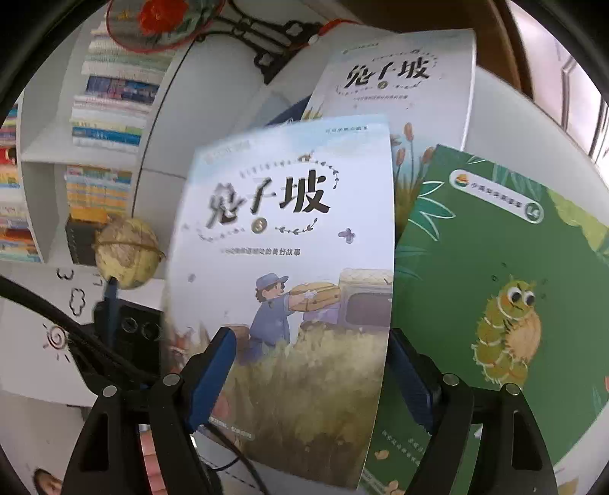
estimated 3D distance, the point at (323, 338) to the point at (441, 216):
9 cm
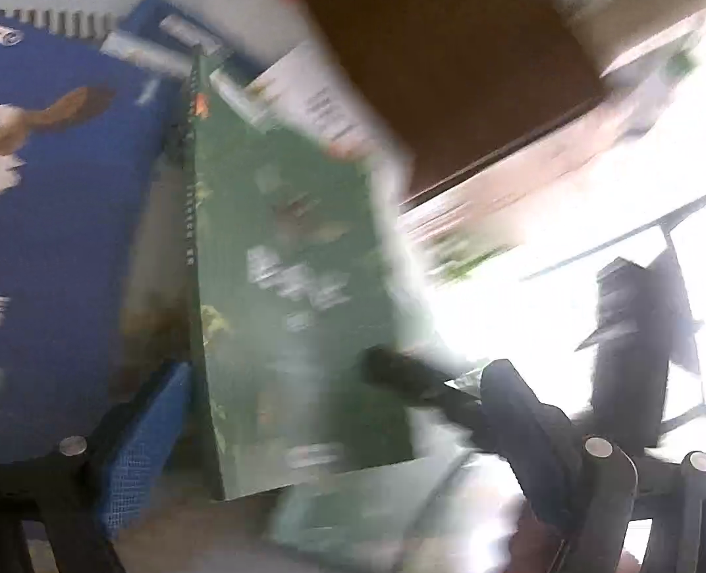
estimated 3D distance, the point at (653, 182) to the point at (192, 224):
165 cm
